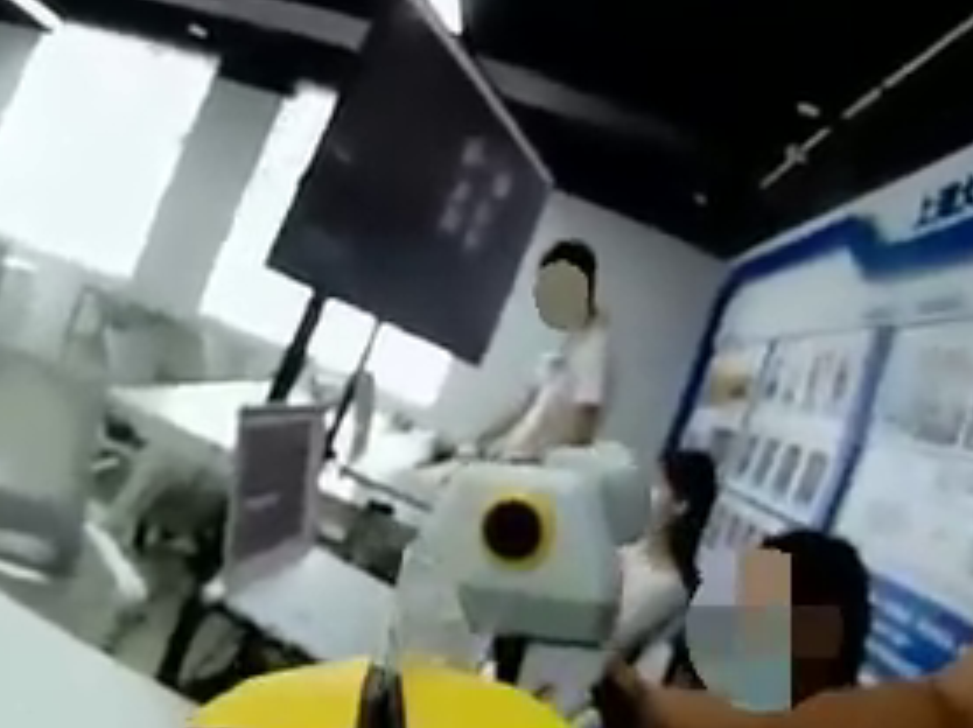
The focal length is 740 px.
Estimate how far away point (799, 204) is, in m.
3.35
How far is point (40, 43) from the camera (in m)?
5.15
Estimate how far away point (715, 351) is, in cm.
398.5
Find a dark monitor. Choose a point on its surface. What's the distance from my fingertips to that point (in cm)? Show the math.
Where the fingertips would meet: pixel (371, 602), depth ≈ 12.4 cm
Dark monitor: pixel (421, 190), depth ≈ 91.4 cm
Forward = object depth - fingertip depth = 91.4 - 12.4 = 79.0 cm
Right of the fingertips ≈ 4.8 cm
Down from the fingertips ≈ -20.7 cm
Distance = √(forward² + right² + down²) = √(79.0² + 4.8² + (-20.7)²) = 81.8 cm
